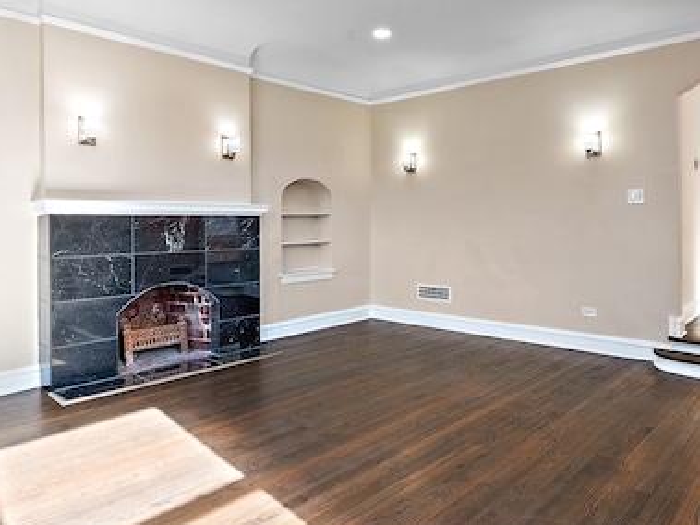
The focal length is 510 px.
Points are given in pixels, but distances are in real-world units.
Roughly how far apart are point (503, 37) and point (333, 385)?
11.4ft

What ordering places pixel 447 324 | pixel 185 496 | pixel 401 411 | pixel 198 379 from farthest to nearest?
pixel 447 324 → pixel 198 379 → pixel 401 411 → pixel 185 496

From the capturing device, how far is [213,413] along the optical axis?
3733 mm

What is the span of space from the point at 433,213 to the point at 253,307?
2.44 m

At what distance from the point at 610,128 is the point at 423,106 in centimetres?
229

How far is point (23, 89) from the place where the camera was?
164 inches

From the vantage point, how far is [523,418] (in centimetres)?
348

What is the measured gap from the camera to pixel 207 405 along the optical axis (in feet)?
12.7

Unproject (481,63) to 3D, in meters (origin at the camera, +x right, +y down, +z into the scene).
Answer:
(1.43, -2.15, 5.35)

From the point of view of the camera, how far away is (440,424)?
3425 mm

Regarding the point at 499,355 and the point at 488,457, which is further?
the point at 499,355

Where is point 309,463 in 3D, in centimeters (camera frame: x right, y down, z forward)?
(-22, 111, 295)

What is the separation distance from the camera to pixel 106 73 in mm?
4453

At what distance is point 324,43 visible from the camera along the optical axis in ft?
15.8

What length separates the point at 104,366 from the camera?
4436mm

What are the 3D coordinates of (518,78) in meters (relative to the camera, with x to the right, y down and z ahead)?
(1.84, -2.00, 5.37)

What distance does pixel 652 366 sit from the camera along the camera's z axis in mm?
4514

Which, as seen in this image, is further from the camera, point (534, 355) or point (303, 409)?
point (534, 355)

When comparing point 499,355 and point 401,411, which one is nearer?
point 401,411

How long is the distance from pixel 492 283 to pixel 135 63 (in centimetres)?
423

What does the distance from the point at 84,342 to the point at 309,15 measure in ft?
10.7

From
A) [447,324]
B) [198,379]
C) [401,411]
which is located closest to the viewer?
[401,411]

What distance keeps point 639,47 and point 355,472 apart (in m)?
4.41
